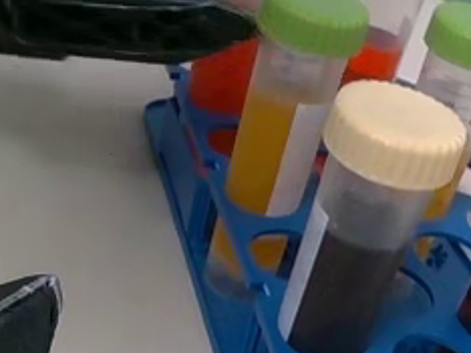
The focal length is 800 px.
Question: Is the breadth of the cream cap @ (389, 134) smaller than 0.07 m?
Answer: yes

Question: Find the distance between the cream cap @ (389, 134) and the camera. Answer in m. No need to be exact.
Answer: approx. 0.18 m

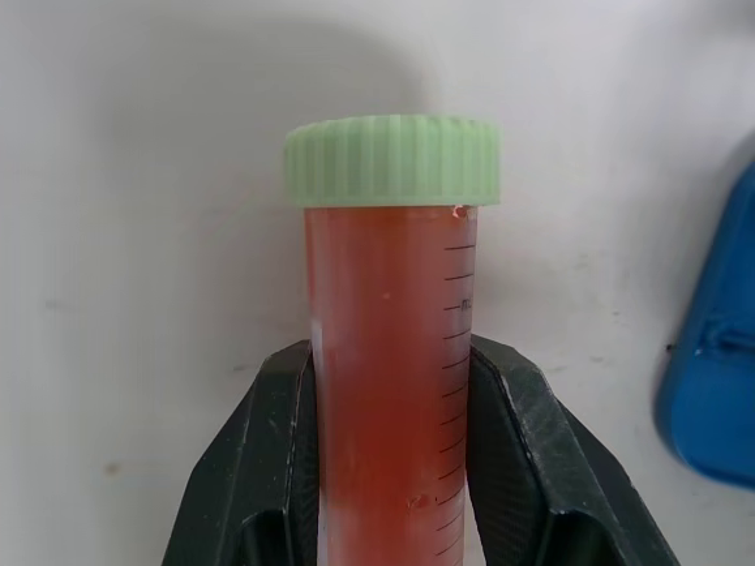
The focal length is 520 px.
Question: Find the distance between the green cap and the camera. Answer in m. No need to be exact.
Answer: approx. 0.07 m

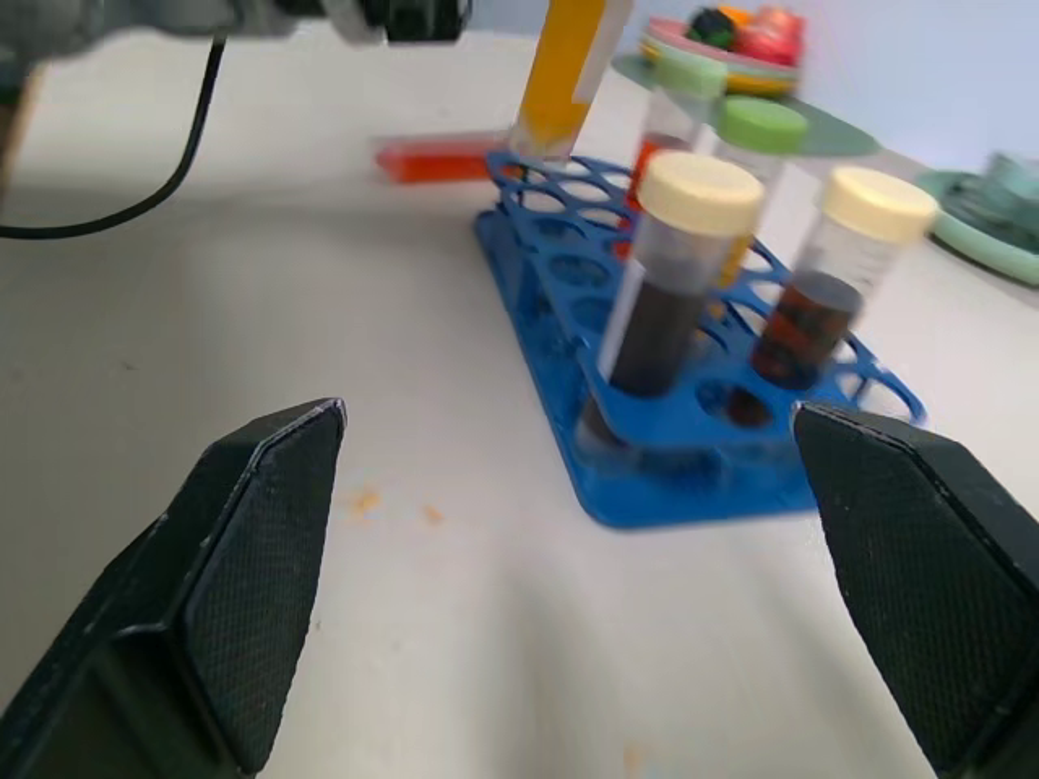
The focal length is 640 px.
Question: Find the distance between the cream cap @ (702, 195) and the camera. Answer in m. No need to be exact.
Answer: approx. 0.17 m

